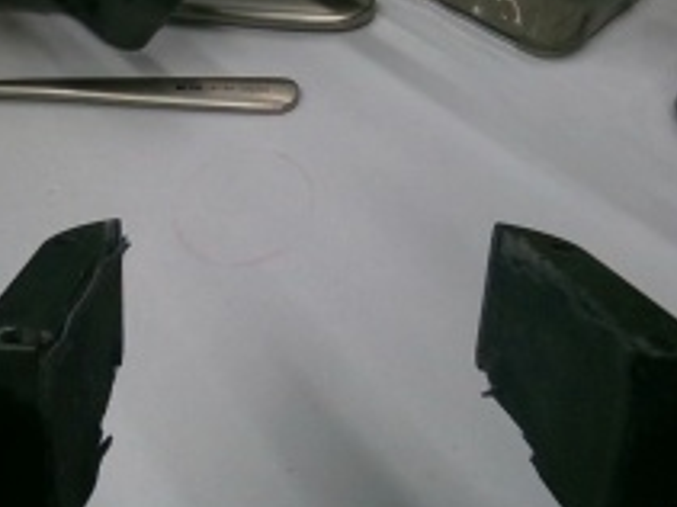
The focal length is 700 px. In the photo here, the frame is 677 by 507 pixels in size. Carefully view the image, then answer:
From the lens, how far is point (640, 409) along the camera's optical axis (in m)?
0.074

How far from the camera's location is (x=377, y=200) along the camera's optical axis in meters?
0.186

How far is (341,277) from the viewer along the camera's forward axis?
0.571 feet

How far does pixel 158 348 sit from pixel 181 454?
2.7 cm

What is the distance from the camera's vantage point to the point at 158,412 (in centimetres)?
15.9

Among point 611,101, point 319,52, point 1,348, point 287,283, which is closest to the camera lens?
point 1,348

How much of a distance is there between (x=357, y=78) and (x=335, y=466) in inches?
4.54

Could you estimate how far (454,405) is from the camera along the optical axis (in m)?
0.155

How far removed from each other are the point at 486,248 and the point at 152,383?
8.6cm

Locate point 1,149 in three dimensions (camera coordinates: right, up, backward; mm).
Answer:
(-108, 33, -210)

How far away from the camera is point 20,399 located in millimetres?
65

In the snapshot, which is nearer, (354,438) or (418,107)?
(354,438)

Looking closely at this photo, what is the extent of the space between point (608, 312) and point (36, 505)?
0.062 m

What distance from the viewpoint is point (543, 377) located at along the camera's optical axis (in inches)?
3.52

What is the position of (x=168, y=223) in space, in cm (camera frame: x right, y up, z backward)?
(-4.7, 0.8, -18.8)

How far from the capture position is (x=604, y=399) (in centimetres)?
7.7

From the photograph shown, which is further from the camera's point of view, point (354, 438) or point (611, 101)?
point (611, 101)

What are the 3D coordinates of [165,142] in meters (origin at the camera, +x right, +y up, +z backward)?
(-0.052, 0.033, -0.204)

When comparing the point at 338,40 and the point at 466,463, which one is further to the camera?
the point at 338,40

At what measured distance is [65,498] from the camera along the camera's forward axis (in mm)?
71

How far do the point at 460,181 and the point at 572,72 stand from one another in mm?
49

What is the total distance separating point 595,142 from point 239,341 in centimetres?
10.4

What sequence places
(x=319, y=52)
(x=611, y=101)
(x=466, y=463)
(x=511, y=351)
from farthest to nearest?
(x=319, y=52), (x=611, y=101), (x=466, y=463), (x=511, y=351)
